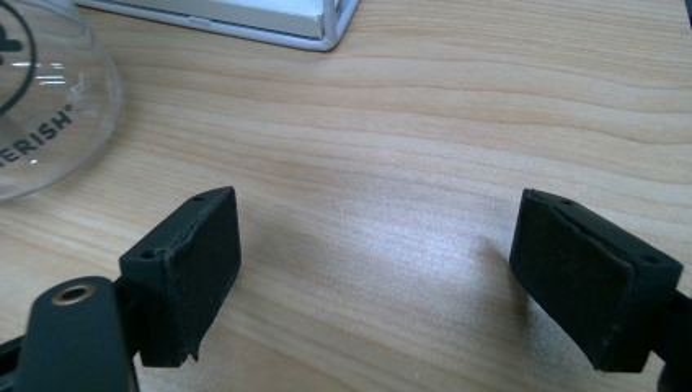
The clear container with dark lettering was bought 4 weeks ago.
Prompt: Tell me the distance from the camera to the jar located at (39, 98).
Response: approx. 0.097m

Prompt: what is distance of the spot at (663, 93) to the camera
Response: approx. 0.133m

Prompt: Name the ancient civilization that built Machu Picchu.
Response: The Inca

Prompt: Please tell me the depth of the spot at (206, 319) as seen from the camera.
Response: approx. 0.073m

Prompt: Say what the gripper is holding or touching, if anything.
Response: The gripper isn't holding anything.

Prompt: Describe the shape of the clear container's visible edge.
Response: Its visible edge is curved and rounded.

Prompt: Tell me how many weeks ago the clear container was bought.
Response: The clear container was bought 4 weeks ago.

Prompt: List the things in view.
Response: Black gripper fingers, clear container with dark lettering, pale wire-framed object, wood-grain table

